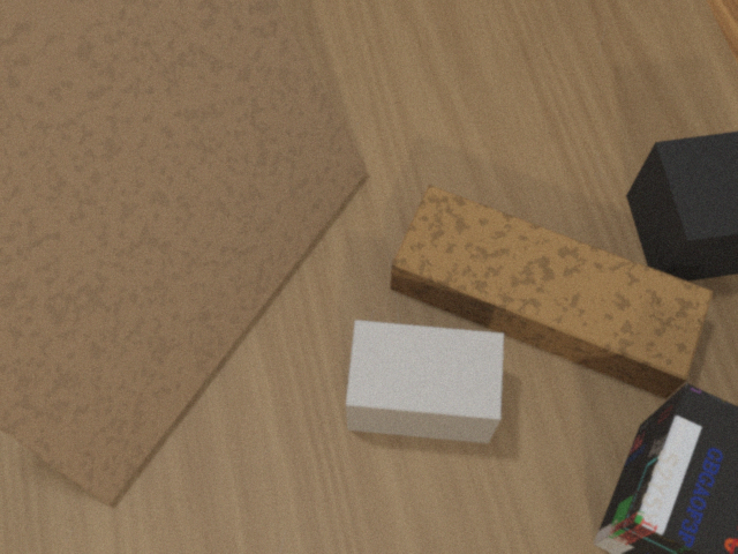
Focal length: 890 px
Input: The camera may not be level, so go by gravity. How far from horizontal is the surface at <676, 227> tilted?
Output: Approx. 89°.
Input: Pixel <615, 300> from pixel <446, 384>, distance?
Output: Approx. 6.1 cm.
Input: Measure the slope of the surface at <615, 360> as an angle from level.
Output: Approx. 90°.
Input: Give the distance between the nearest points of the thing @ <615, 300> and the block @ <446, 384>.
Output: Approx. 1.1 cm.
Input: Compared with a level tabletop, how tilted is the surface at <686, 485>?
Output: Approx. 0°.
